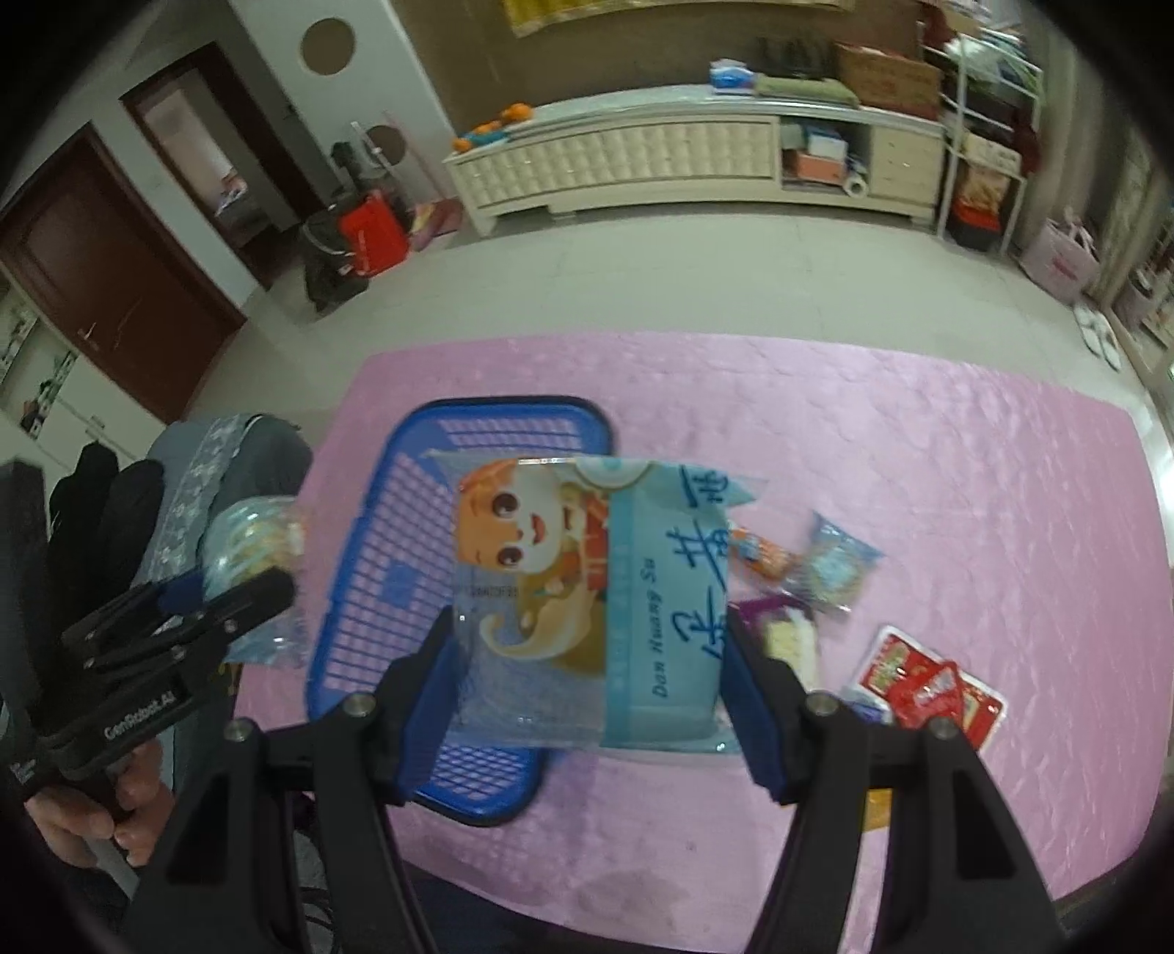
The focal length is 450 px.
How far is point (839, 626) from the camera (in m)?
0.286
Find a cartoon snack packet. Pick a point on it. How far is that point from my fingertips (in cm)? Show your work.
Where the fingertips would meet: pixel (592, 622), depth ≈ 12.9 cm
Cartoon snack packet: pixel (588, 604), depth ≈ 9.9 cm
Ahead = object depth − fingertip depth = 9.9 − 12.9 = -3.0 cm
Right of the fingertips ≈ -0.1 cm
Down from the fingertips ≈ -1.3 cm
Total distance = √(ahead² + right² + down²) = √((-3.0)² + (-0.1)² + (-1.3)²) = 3.3 cm
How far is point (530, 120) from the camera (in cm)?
110.2
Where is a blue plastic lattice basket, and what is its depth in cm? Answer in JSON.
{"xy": [393, 581], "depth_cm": 32.5}
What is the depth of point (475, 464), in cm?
11.1
